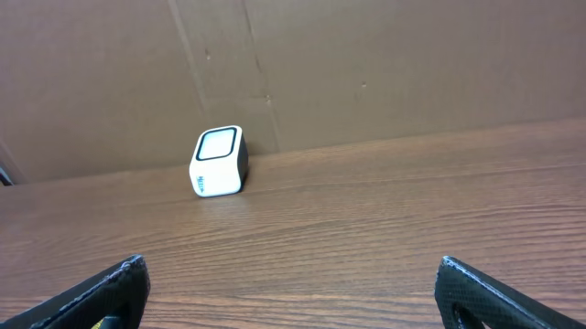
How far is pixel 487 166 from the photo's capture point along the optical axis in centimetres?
44.8

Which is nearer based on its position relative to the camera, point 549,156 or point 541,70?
point 549,156

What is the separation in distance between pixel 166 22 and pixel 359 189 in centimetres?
48.7

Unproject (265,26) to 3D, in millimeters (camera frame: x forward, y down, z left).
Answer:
(552, -256, 46)

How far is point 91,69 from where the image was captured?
65.4 centimetres

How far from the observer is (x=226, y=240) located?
415mm

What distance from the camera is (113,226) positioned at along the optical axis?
0.52 m

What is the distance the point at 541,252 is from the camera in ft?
0.97

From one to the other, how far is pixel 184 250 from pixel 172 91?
1.238 ft

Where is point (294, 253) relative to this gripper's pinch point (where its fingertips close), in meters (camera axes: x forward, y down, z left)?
(0.271, 0.076, -0.005)

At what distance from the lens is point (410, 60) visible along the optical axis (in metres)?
0.54

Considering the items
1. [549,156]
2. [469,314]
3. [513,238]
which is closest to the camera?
[469,314]

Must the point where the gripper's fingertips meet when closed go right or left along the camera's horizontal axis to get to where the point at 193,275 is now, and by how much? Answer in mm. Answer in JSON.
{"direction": "left", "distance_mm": 119}

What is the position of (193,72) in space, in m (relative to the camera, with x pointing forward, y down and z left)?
(0.616, -0.189, 0.201)

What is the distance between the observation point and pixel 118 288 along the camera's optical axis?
0.08 m

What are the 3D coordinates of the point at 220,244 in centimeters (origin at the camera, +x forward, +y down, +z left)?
(41.1, 11.3, 9.7)

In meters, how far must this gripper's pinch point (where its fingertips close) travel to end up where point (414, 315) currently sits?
0.23

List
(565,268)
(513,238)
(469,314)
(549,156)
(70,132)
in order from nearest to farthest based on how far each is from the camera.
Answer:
(469,314)
(565,268)
(513,238)
(549,156)
(70,132)

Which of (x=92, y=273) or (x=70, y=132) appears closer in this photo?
(x=92, y=273)

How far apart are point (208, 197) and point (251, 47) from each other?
0.30 m

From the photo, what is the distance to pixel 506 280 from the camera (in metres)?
0.28

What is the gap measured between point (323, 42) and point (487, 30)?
27.6 centimetres

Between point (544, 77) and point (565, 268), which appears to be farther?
point (544, 77)

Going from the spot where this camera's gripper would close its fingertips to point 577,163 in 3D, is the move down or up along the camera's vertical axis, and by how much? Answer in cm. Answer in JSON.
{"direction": "up", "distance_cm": 3.5}

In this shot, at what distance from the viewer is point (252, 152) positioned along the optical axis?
679mm

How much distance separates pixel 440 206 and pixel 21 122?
97.5cm

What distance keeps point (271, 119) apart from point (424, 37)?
325mm
